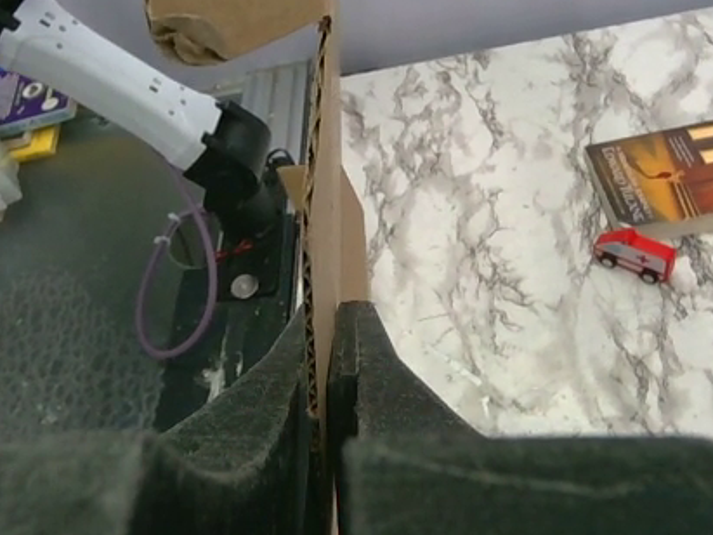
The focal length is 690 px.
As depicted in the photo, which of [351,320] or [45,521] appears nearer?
[45,521]

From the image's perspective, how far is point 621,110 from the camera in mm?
744

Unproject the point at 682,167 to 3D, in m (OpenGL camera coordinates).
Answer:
(0.319, 0.098, -0.656)

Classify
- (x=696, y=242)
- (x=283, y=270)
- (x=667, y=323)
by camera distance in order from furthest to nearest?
1. (x=283, y=270)
2. (x=696, y=242)
3. (x=667, y=323)

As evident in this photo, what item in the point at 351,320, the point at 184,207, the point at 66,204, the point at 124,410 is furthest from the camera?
the point at 66,204

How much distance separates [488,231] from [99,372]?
419 mm

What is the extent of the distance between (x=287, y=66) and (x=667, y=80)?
1.618 ft

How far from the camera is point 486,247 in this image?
68.0 centimetres

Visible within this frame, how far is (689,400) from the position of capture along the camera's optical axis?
544 mm

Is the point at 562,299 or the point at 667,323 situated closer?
the point at 667,323

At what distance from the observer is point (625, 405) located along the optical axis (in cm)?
55.4

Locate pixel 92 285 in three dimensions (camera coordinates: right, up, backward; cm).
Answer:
(-29.8, -2.0, -77.8)

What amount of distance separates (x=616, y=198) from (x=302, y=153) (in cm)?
37.2

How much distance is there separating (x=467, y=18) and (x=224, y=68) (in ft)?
1.13

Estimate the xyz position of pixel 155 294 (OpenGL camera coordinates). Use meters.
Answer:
(-0.218, -0.028, -0.747)

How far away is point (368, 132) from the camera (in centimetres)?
82.1

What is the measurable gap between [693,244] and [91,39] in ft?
1.88

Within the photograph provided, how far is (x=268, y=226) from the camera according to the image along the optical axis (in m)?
0.75

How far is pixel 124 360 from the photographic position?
0.70 meters

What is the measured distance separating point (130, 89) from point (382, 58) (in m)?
0.42

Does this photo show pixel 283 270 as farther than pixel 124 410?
Yes

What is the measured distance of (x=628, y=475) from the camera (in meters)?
0.03

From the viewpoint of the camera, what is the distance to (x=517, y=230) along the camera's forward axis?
682 millimetres
